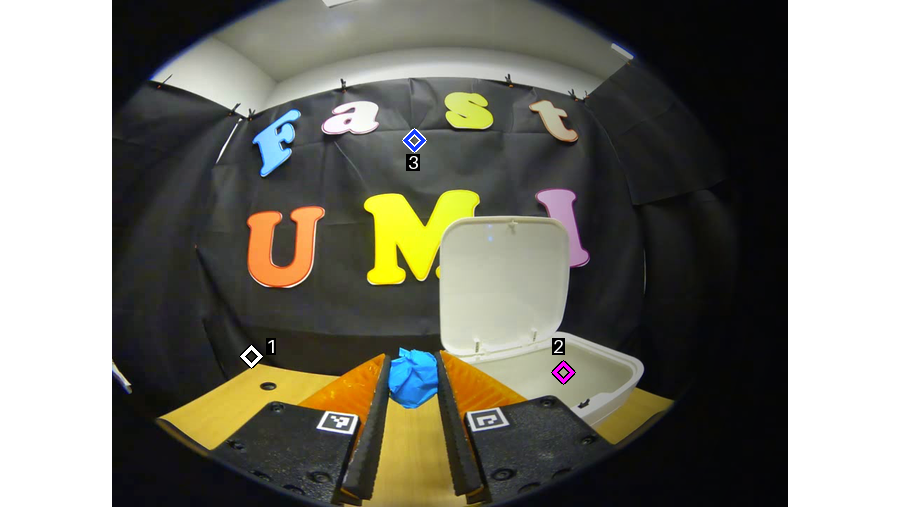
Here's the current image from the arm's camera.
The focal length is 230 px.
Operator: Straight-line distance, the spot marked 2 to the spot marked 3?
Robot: 823 millimetres
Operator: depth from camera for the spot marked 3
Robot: 689 millimetres
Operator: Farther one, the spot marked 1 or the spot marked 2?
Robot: the spot marked 1
